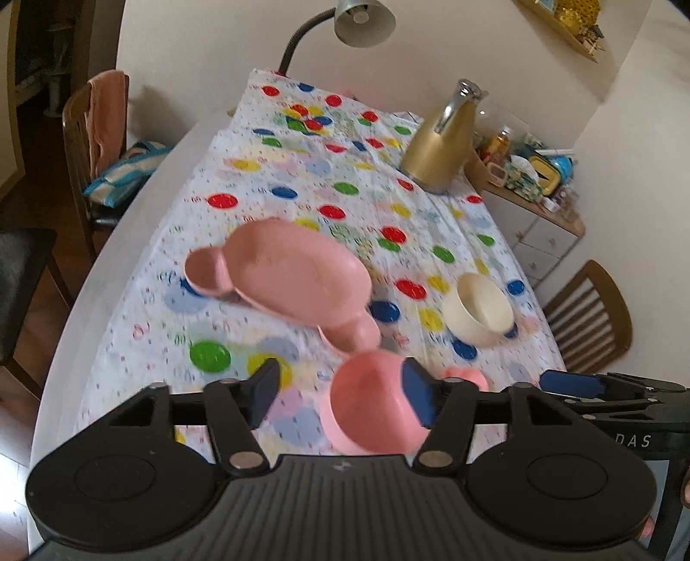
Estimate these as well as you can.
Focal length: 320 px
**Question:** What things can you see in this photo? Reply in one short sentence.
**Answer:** I can see a table with a patterned cloth, pink dishes, a white cup or bowl, a gold jug, a lamp, chairs, a cluttered cabinet and a black gripper.

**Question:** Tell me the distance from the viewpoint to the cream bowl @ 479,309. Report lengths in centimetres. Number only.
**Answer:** 49

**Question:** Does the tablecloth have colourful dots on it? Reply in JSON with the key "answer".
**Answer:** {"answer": "yes"}

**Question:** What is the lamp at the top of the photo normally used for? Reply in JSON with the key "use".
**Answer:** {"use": "giving light"}

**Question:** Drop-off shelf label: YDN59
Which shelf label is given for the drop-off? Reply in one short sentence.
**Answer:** The drop-off shelf label is YDN59.

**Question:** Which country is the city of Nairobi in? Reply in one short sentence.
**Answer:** Nairobi is in Kenya.

